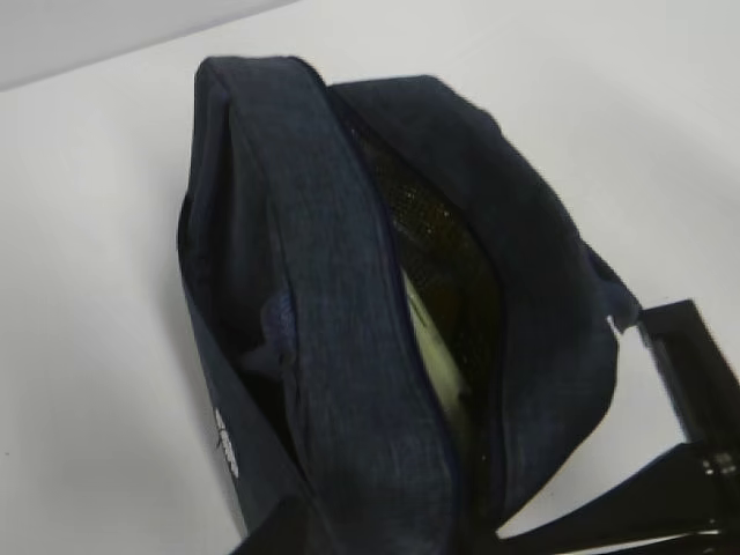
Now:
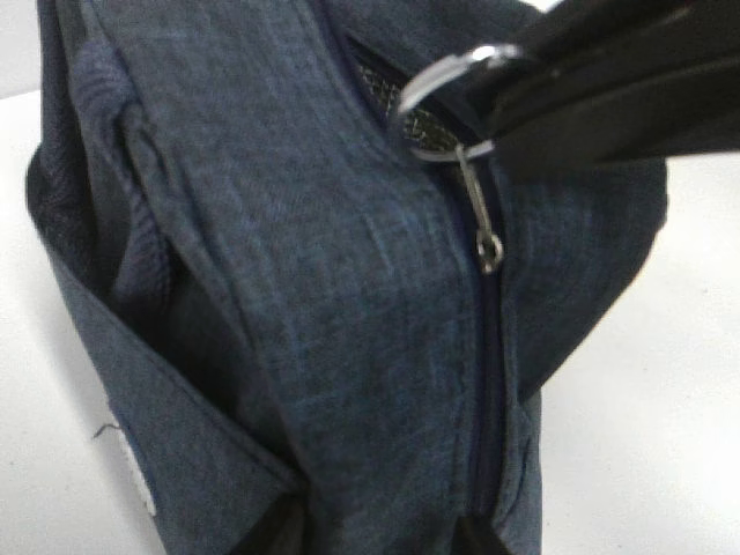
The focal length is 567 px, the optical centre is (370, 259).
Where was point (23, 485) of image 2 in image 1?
[154, 372]
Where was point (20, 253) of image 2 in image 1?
[132, 191]
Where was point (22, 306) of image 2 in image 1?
[139, 237]
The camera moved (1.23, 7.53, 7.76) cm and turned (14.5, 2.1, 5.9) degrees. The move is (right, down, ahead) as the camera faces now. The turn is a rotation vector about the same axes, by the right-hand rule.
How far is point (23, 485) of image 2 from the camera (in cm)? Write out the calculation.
Same point in image 1: (154, 372)
Lens distortion: small
With the camera's turn undone = (154, 372) rotated by (-14.5, -2.1, -5.9) degrees = (130, 562)
Shift in x = 130 - 23 = 107 px
Pixels from centre = 130 - 370 = -240 px
Depth = (focal length × move right - pixels from centre × move ahead) / shift = (567 × 1.23 - (-240) × 7.76) / 107 = (697.41 - (-1862.4)) / 107 = 2559.81 / 107 = 23.9 cm
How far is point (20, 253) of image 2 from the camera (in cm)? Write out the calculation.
Same point in image 1: (132, 191)
Lens distortion: small
With the camera's turn undone = (132, 191) rotated by (-14.5, -2.1, -5.9) degrees = (107, 362)
Shift in y = 362 - 253 = 109 px
Pixels from centre = 362 - 259 = 103 px
Depth = (focal length × move down - pixels from centre × move ahead) / shift = (567 × 7.53 - 103 × 7.76) / 109 = (4269.51 - 799.28) / 109 = 3470.23 / 109 = 31.8 cm
